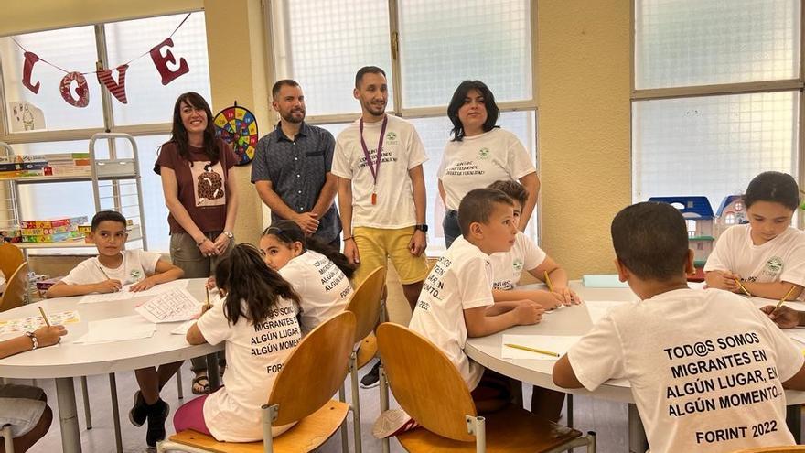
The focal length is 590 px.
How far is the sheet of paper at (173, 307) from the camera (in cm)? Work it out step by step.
Opposite edges: (138, 313), (202, 303)
Physical size: about 23.6 cm
Apparent size = sqrt((202 - 138)^2 + (313 - 303)^2) = 65 px
Distance from the camera = focal length * physical size / apparent size = 590 * 23.6 / 65 = 214.2 cm
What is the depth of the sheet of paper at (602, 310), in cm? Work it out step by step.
Opposite edges: (592, 325), (627, 301)
Physical size: about 14.4 cm
Apparent size = sqrt((627 - 592)^2 + (325 - 301)^2) = 42 px
Distance from the camera = focal length * physical size / apparent size = 590 * 14.4 / 42 = 202.3 cm
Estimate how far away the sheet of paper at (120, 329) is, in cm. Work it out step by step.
Opposite edges: (75, 339), (155, 332)
Physical size: about 26.6 cm
Apparent size = sqrt((155 - 75)^2 + (339 - 332)^2) = 80 px
Distance from the camera = focal length * physical size / apparent size = 590 * 26.6 / 80 = 196.2 cm
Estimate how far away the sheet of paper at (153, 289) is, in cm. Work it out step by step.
Opposite edges: (126, 296), (188, 283)
Physical size: about 28.5 cm
Apparent size = sqrt((188 - 126)^2 + (296 - 283)^2) = 63 px
Distance from the camera = focal length * physical size / apparent size = 590 * 28.5 / 63 = 266.9 cm
